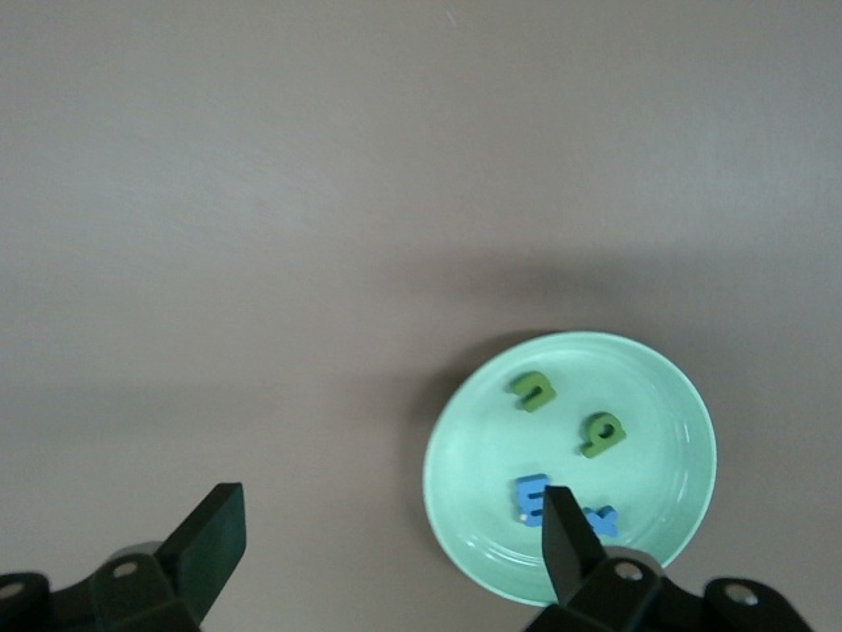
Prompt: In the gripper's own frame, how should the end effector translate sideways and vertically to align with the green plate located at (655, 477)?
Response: Right: 17.9 cm; down: 7.0 cm.

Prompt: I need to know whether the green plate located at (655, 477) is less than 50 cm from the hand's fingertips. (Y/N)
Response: Y.

